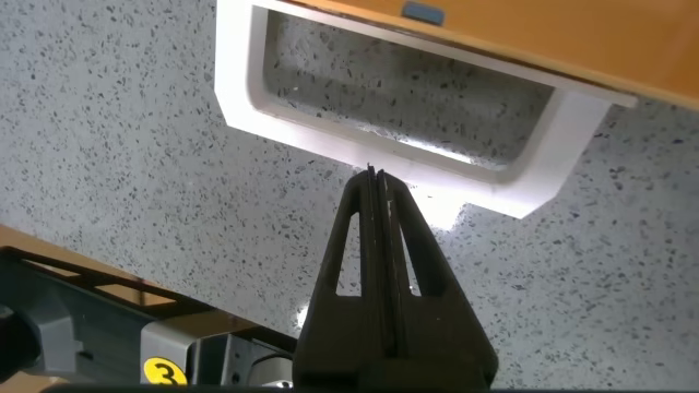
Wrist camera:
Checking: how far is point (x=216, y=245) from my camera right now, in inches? 9.6 in.
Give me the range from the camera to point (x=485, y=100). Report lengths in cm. 16.3 cm.
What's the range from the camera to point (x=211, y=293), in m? 0.267 m.
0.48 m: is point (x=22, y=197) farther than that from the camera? No.
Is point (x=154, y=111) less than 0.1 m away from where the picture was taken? No.
